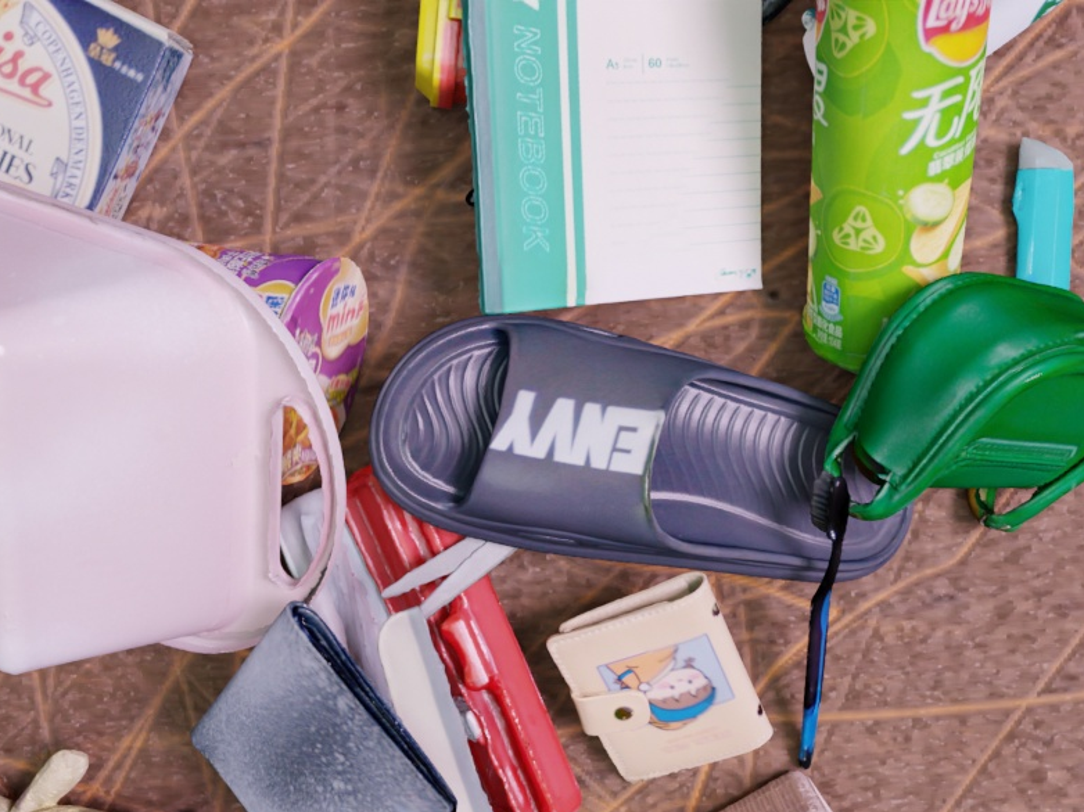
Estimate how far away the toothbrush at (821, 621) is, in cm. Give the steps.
Opposite edges: (830, 475), (810, 766)
Physical size across the view ~ 13.9 cm
Size in pixels = sqrt((830 - 810)**2 + (766 - 475)**2) = 292 px
Focal length ~ 1270 px
Distance from the camera = focal length * physical size / size in pixels = 1270 * 13.9 / 292 = 60.5 cm
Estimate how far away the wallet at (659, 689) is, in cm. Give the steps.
Opposite edges: (622, 597), (696, 768)
Physical size across the view ~ 9.2 cm
Size in pixels = sqrt((696 - 622)**2 + (768 - 597)**2) = 186 px
Distance from the camera = focal length * physical size / size in pixels = 1270 * 9.2 / 186 = 62.8 cm
